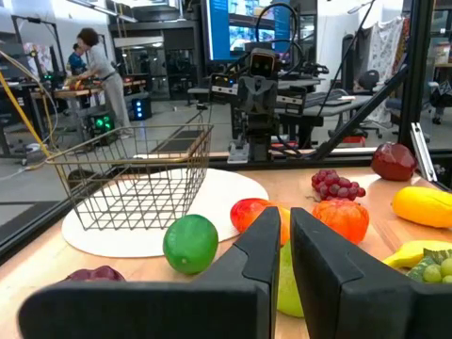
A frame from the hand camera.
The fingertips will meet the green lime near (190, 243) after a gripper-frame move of 85 mm left, 143 mm down and 208 mm forward.
